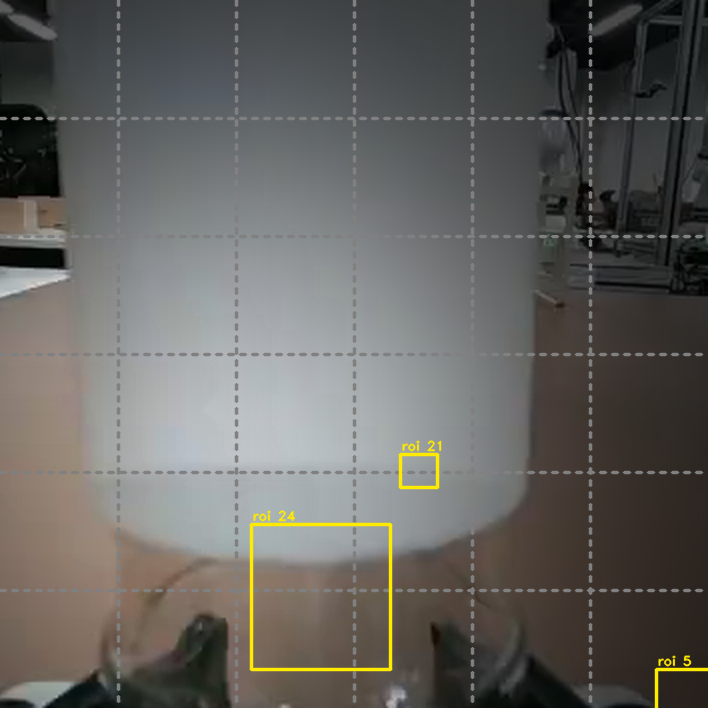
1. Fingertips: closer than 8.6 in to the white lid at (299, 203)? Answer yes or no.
yes
